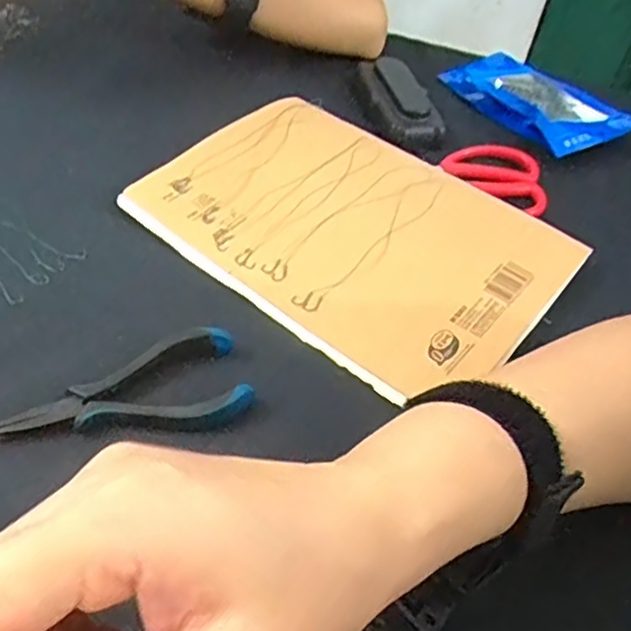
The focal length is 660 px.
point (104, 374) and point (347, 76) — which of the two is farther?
point (347, 76)

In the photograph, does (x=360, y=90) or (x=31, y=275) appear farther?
(x=360, y=90)

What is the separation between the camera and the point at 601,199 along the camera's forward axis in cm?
64.7

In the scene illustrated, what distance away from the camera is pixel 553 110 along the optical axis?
1.790 ft

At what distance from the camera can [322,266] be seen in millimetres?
408

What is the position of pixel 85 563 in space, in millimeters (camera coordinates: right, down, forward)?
(-50, 54, 144)

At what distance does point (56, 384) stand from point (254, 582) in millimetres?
212

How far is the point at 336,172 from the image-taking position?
1.538 feet

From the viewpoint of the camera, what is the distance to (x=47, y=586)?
0.463 ft

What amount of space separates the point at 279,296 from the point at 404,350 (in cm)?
8.1

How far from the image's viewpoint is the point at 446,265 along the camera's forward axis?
419 millimetres

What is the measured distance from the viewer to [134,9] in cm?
58.2

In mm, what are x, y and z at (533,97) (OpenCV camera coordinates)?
(187, -186, 567)

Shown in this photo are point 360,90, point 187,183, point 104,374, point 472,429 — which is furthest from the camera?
point 360,90

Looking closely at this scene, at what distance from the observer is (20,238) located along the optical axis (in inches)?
16.27

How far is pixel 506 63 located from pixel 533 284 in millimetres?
301

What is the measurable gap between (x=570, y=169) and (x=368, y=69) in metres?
0.203

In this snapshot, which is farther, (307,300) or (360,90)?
(360,90)

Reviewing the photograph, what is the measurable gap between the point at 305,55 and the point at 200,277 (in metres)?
0.277

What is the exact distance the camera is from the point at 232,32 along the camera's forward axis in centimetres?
56.8

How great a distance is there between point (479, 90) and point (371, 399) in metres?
0.349

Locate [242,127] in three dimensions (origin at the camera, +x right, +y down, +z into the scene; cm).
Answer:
(-5.4, -13.9, 48.9)

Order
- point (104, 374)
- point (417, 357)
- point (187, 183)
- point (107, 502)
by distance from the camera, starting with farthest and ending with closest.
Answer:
point (187, 183) > point (417, 357) > point (104, 374) > point (107, 502)
